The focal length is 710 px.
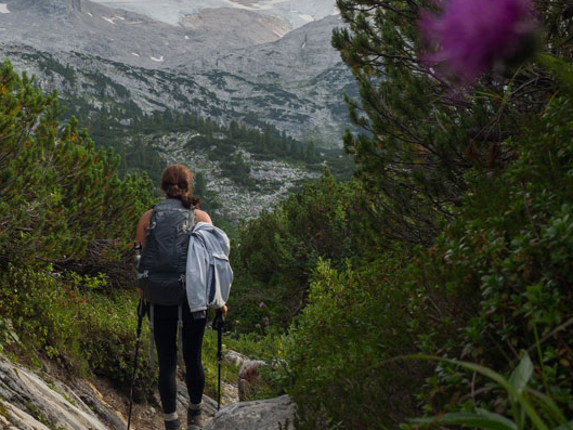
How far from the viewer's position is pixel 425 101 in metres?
6.43

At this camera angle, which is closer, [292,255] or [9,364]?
[9,364]

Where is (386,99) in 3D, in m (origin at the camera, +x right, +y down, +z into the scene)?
(0.94, -1.12, 6.82)

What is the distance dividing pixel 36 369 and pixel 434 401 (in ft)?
25.7

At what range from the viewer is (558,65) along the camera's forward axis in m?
1.14

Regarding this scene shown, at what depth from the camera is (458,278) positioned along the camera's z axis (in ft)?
9.46

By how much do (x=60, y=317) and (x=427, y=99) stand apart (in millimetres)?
6754

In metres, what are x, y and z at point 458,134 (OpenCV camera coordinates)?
(1.41, -0.67, 5.95)

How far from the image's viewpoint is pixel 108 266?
14.7m

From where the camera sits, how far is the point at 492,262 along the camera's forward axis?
265 cm

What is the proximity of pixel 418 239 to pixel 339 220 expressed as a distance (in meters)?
12.4

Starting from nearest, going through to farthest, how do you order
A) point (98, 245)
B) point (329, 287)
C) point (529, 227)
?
point (529, 227)
point (329, 287)
point (98, 245)

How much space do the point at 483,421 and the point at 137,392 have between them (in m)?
10.3

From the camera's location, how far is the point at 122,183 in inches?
595

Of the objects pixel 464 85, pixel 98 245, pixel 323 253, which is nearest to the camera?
pixel 464 85

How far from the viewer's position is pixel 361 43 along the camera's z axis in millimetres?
6799

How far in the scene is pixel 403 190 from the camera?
706cm

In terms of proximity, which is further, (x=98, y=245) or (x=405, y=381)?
(x=98, y=245)

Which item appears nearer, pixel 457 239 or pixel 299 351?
pixel 457 239

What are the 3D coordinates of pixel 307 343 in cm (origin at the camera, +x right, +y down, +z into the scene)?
(16, 110, 621)

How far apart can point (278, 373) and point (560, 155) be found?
163 inches

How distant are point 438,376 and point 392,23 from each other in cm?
477

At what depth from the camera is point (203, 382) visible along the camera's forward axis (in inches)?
296
